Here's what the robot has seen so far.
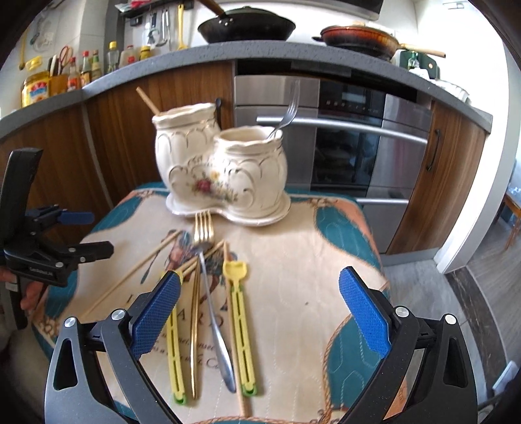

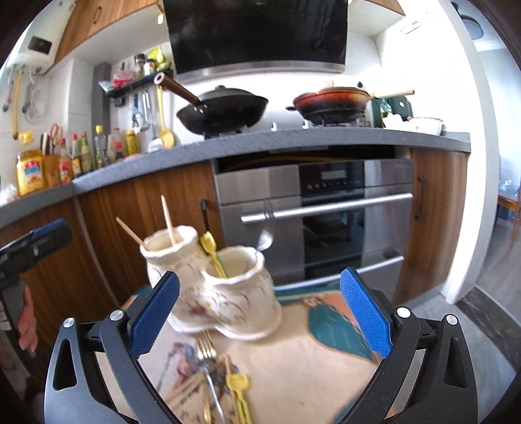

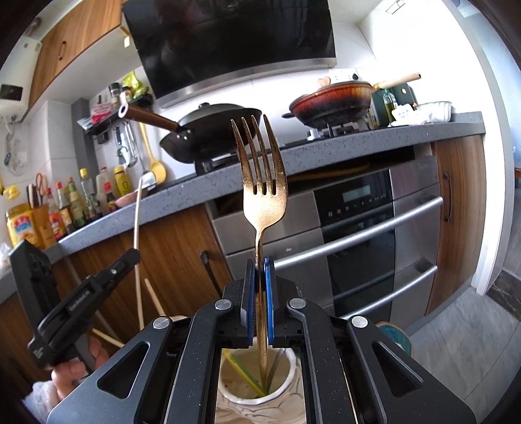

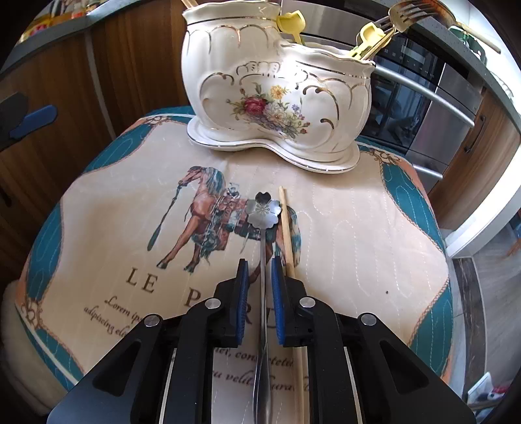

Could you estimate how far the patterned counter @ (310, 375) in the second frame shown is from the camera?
Around 17.7 cm.
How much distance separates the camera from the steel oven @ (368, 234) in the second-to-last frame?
Around 35.3 cm.
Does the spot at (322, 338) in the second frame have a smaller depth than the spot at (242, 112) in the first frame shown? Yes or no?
Yes.
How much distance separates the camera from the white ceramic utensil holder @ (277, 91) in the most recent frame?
Around 12.9 cm.
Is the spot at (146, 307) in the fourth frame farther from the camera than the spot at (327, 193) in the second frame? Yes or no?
No.
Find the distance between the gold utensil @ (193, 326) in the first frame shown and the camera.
Around 15.3 cm.
